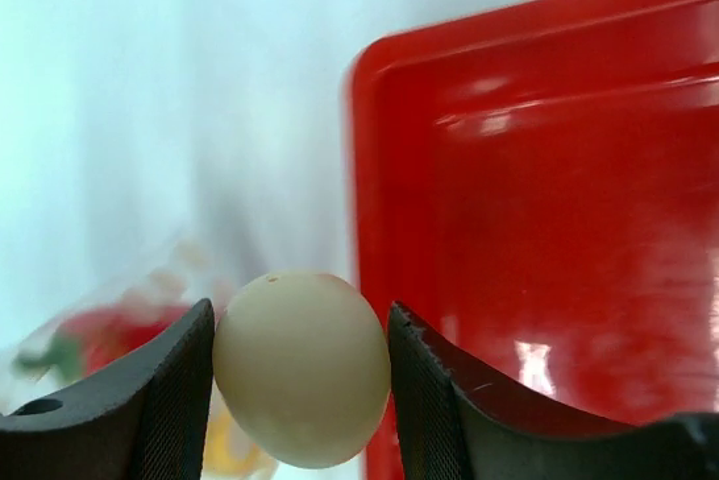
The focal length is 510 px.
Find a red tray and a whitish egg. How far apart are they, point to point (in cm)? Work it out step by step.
Red tray: pixel (536, 141), depth ≈ 24.7 cm
Whitish egg: pixel (302, 367), depth ≈ 12.9 cm
Offset in the image plane ≈ 14.4 cm
Depth offset = 24.7 - 12.9 = 11.8 cm
Total distance = √(offset in the image plane² + depth offset²) = √(14.4² + 11.8²) = 18.6 cm
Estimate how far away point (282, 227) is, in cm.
33.4
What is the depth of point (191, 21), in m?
0.36
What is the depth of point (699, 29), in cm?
17.7
